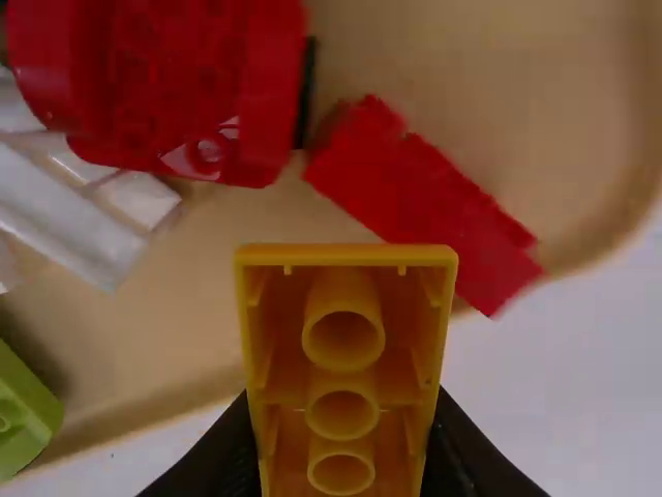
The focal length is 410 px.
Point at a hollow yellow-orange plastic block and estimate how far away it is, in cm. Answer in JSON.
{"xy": [343, 321], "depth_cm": 7.8}
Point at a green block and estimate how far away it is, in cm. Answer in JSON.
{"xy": [31, 411], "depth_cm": 13.0}
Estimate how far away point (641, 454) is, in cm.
18.0
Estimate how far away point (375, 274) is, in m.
0.077
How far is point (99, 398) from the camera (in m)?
0.151
